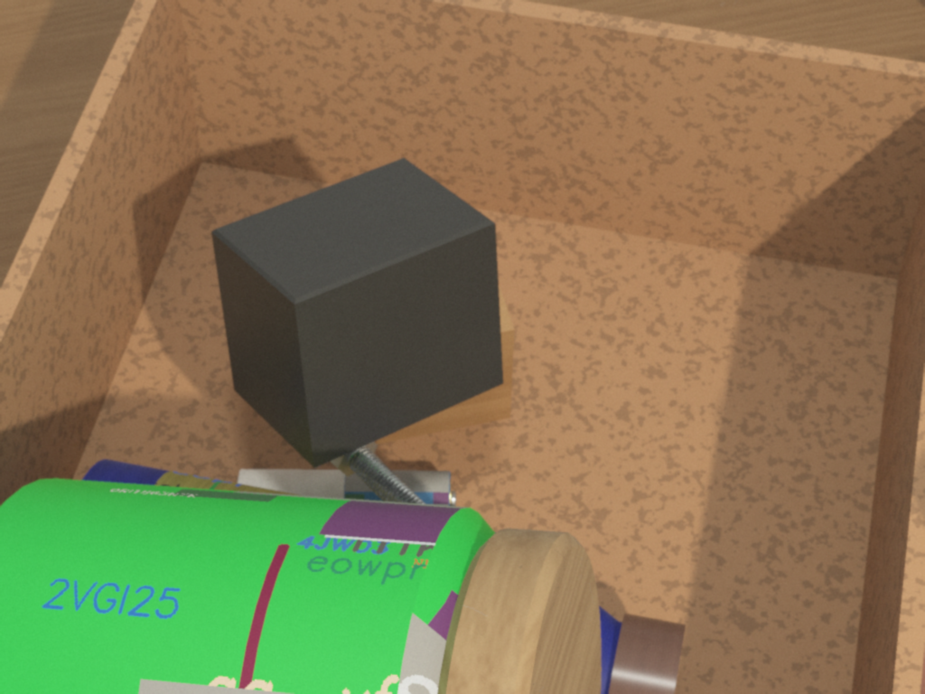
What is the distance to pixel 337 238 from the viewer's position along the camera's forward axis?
1.358 ft

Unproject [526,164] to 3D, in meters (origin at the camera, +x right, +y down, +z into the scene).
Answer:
(0.017, -0.047, 0.528)

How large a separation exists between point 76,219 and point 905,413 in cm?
19.1

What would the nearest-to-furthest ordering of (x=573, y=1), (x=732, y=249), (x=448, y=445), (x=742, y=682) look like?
(x=742, y=682) < (x=448, y=445) < (x=732, y=249) < (x=573, y=1)

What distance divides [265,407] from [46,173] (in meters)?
0.159

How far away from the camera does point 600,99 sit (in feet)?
1.654

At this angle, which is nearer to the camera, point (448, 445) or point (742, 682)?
point (742, 682)

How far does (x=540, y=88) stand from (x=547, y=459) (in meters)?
0.093

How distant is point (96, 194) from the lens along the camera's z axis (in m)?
0.470

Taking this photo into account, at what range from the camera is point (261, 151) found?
546 millimetres

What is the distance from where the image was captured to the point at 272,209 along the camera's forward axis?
0.425 m

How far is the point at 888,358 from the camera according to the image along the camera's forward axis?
20.29 inches

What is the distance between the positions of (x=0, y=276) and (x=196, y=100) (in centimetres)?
7.0

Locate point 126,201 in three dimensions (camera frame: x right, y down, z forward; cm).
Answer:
(-8.2, -3.5, 49.5)

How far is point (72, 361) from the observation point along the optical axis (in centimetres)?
47.5

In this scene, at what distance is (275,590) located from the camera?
1.094 ft

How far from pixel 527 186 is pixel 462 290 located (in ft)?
0.392

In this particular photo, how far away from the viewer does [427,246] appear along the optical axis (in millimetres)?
410

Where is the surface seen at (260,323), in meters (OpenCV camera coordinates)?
(-0.041, -0.005, 0.415)

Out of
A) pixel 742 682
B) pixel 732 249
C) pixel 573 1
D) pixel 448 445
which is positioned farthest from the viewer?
pixel 573 1

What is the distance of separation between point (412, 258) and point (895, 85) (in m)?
0.140

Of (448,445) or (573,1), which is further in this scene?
(573,1)

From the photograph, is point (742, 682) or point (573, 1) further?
point (573, 1)
